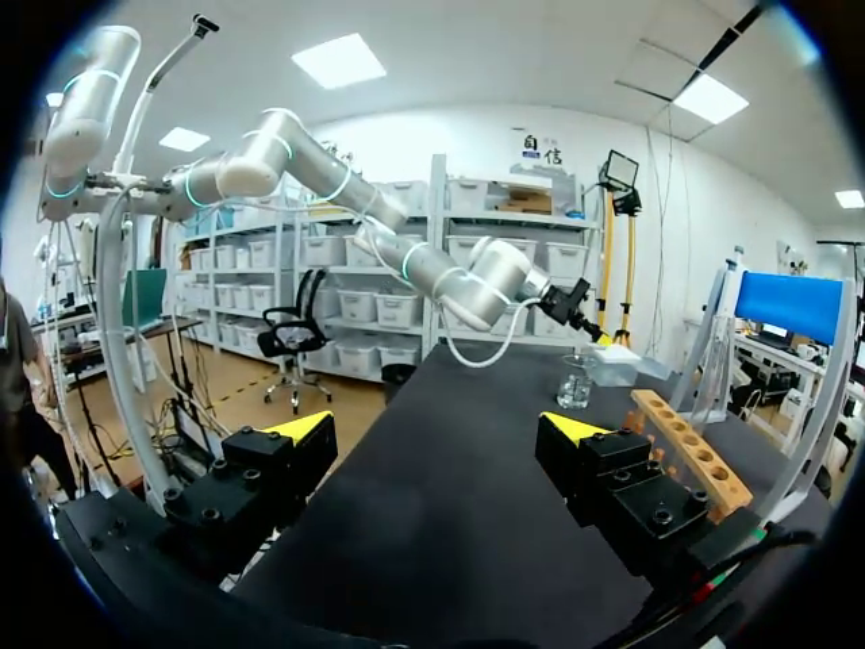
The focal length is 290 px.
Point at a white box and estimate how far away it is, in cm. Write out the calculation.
Location: (398, 310)
Edges: (377, 311), (419, 311)
Size in pixels = 419 - 377 = 42 px
Physical size ≈ 29.9 cm
Distance = focal length · physical size / size in pixels = 290 · 29.9 / 42 = 206.5 cm
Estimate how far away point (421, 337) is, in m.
2.311
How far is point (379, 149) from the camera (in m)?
2.394
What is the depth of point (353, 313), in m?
2.104
